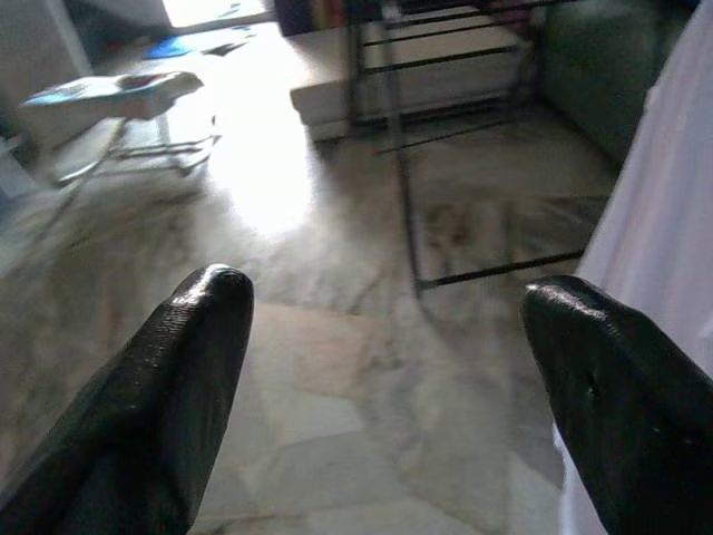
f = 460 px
Point to the black clothes rack, then give the depth in cm. (400,166), 85.6 cm
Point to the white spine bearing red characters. I'd need a view that shows the white spine bearing red characters, and this one doesn't.
How far away does the spot at pixel (442,372) sit from the point where this was shot, in cm? Maybe 84.9 cm.
